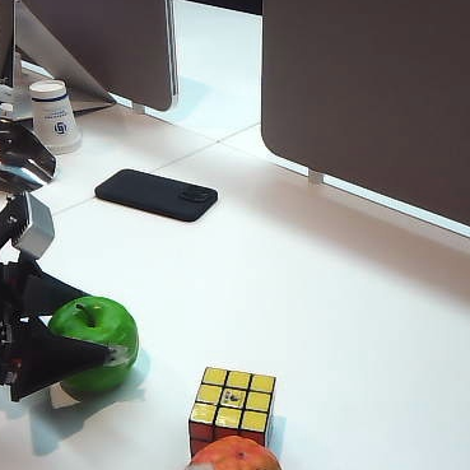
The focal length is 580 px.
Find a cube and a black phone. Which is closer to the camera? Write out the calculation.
Cube: at (235, 399), depth ≈ 43.9 cm
Black phone: at (153, 192), depth ≈ 80.2 cm
Compare the depths: 43.9 < 80.2
Closer: cube
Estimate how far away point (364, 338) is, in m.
0.58
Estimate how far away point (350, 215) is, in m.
0.77
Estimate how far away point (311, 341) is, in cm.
57.4
